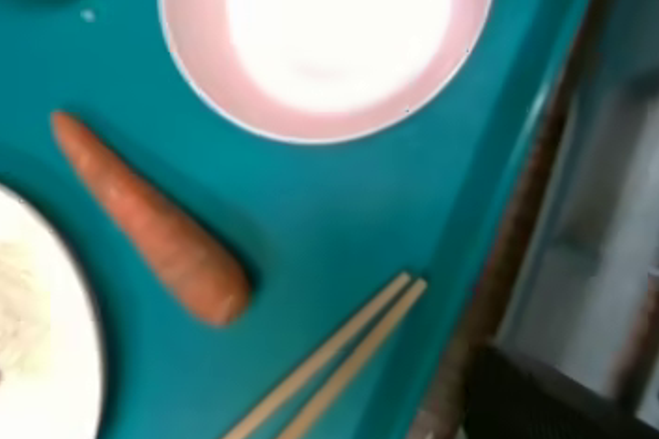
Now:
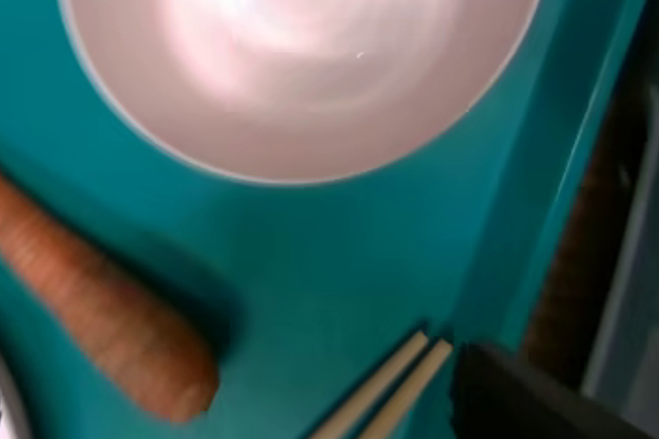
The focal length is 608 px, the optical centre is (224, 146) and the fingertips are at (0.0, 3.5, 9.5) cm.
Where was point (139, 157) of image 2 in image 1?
[198, 130]
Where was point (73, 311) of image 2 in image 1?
[145, 237]
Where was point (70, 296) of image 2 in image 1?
[143, 226]
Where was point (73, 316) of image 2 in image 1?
[145, 241]
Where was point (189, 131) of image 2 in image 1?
[237, 102]
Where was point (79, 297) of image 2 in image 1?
[150, 228]
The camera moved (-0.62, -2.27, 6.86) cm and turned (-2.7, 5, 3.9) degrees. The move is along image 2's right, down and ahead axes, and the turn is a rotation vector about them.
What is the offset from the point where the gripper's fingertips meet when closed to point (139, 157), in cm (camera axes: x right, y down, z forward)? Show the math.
Same point in image 1: (198, 130)
Lens distortion: small
Without the rotation = (198, 130) rotated by (2.7, -5, -3.9) degrees = (142, 105)
Parallax in y = 105 - 157 = -52 px
Pixels from centre = 105 - 146 = -41 px
Depth = (focal length · move down - pixels from centre · move ahead) / parallax = (608 · (-2.27) - (-41) · 6.86) / (-52) = (-1380.16 - (-281.26)) / (-52) = -1098.9 / (-52) = 21.1 cm
Right of the camera = (x - centre x) · depth / focal length = (139 - 224) · 21.1 / 608 = -2.9 cm
Down from the camera = (y - centre y) · depth / focal length = (157 - 146) · 21.1 / 608 = 0.4 cm
Offset = (right, down, depth) - fingertips = (-2.9, 0.4, 21.1) - (0.0, 3.5, 9.5) = (-2.9, -3.1, 11.6) cm
Would closing now pinch that exact spot? no
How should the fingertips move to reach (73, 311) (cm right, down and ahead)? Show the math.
Same point in image 1: (145, 237)
Lens distortion: small
Without the rotation = (145, 237) rotated by (2.7, -5, -3.9) degrees = (96, 216)
Parallax in y = 216 - 311 = -95 px
Pixels from centre = 216 - 146 = 70 px
Depth = (focal length · move down - pixels from centre · move ahead) / parallax = (608 · (-2.27) - 70 · 6.86) / (-95) = (-1380.16 - 480.2) / (-95) = -1860.36 / (-95) = 19.6 cm
Right of the camera = (x - centre x) · depth / focal length = (73 - 224) · 19.6 / 608 = -4.9 cm
Down from the camera = (y - centre y) · depth / focal length = (311 - 146) · 19.6 / 608 = 5.3 cm
Offset = (right, down, depth) - fingertips = (-4.9, 5.3, 19.6) - (0.0, 3.5, 9.5) = (-4.9, 1.8, 10.1) cm
Would closing now pinch that exact spot? no
